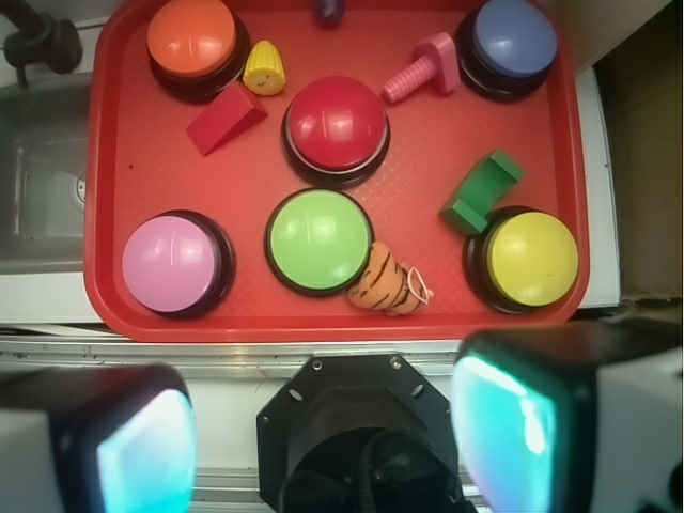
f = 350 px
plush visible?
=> yes
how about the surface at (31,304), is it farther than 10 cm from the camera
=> yes
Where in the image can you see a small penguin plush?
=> not found
